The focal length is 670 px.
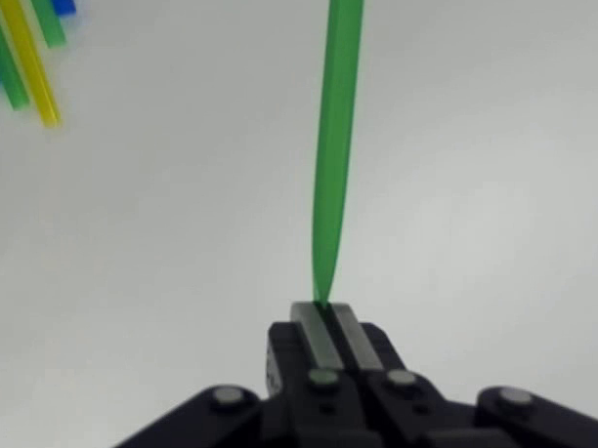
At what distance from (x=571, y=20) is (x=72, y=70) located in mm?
207

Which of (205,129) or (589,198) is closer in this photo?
(205,129)

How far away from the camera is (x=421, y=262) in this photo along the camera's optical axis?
34.7 centimetres

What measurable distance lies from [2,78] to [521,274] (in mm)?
266

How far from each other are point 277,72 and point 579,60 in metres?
0.128

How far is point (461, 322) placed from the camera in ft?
1.210

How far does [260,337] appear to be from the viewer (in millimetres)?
351

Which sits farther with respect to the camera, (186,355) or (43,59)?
(186,355)

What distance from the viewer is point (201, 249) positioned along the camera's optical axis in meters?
0.322

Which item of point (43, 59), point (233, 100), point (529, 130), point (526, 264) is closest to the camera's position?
point (43, 59)

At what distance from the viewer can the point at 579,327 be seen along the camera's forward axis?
38.3cm

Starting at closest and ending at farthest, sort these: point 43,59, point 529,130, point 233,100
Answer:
point 43,59 < point 233,100 < point 529,130

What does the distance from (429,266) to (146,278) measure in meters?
0.142

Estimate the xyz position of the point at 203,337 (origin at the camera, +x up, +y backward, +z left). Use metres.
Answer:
(-0.060, -0.346, 0.050)

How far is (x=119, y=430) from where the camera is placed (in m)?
0.366

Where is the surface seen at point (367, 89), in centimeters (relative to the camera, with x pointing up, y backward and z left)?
(5.7, -30.0, -2.8)

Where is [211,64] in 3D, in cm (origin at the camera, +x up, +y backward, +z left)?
(6.6, -28.2, 3.7)

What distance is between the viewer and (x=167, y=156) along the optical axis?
297 millimetres

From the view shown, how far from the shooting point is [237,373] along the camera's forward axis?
14.19 inches

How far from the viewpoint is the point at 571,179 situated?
33.9cm

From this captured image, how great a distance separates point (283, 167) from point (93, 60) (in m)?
0.096

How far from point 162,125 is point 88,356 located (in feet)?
0.439

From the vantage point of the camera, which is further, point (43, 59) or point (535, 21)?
point (535, 21)
